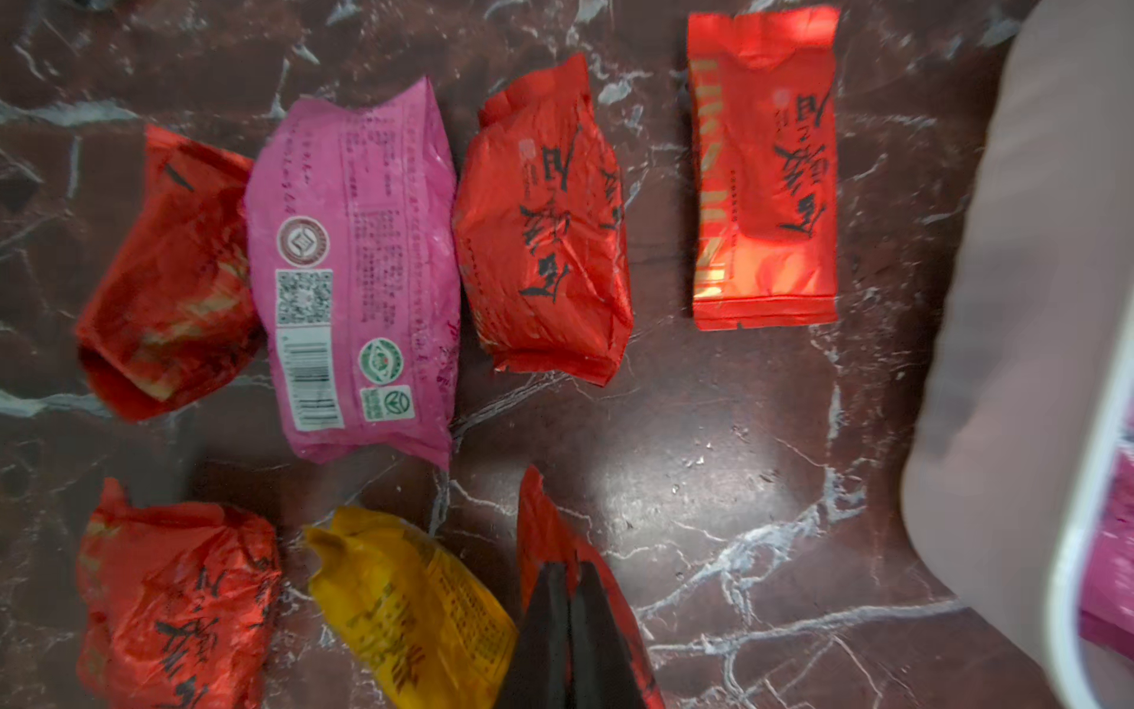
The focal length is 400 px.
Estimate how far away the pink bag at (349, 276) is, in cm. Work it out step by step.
Physical size ≈ 6.4 cm
Edge pixels: (251, 280), (457, 272)
Size in the image = sqrt((457 - 251)^2 + (280 - 272)^2) = 206 px
Distance from the camera = focal length * physical size / size in the image = 400 * 6.4 / 206 = 12.4 cm
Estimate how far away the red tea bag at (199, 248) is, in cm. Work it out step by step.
Physical size ≈ 8.6 cm
Edge pixels: (139, 419), (233, 153)
Size in the image = sqrt((233 - 139)^2 + (419 - 153)^2) = 282 px
Distance from the camera = focal length * physical size / size in the image = 400 * 8.6 / 282 = 12.2 cm
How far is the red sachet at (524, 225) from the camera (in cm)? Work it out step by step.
Physical size ≈ 5.5 cm
Edge pixels: (455, 231), (622, 217)
Size in the image = sqrt((622 - 455)^2 + (231 - 217)^2) = 168 px
Distance from the camera = focal length * physical size / size in the image = 400 * 5.5 / 168 = 13.1 cm
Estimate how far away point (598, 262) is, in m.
0.123
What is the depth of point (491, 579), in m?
0.164
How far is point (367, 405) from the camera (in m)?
0.130
